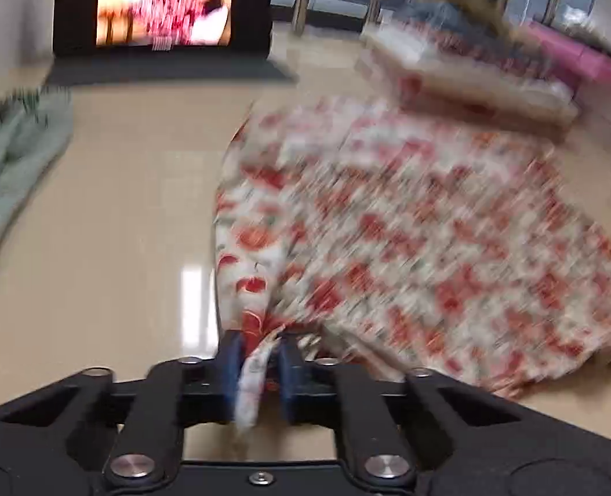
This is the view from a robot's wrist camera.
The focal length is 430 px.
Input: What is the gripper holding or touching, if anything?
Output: The edge of a patterned cloth
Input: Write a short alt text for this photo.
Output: A robot gripper at a piece of floral fabric on a shiny beige surface, with more cloth and a lit screen behind.
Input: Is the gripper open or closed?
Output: The gripper's fingers are close together, nearly closed on what is between them.
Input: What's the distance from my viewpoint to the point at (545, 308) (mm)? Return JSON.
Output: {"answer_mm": 230}
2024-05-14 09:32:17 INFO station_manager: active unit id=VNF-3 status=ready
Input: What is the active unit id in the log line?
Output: VNF-3
